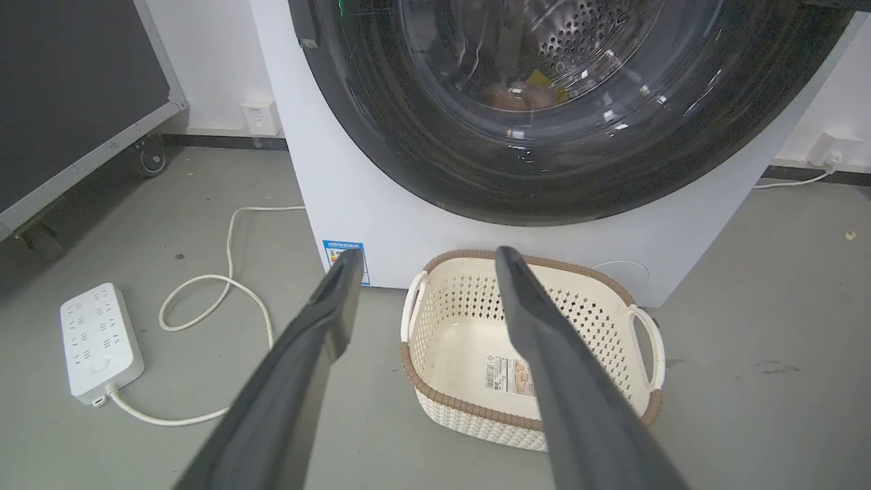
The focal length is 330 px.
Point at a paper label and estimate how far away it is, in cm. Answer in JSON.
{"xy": [509, 376], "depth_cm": 52.8}
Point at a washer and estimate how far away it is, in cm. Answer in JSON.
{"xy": [563, 130], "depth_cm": 41.9}
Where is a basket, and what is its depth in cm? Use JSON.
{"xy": [467, 369], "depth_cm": 53.7}
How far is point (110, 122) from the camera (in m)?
0.783
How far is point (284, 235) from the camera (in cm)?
78.4
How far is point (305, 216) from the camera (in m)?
0.835
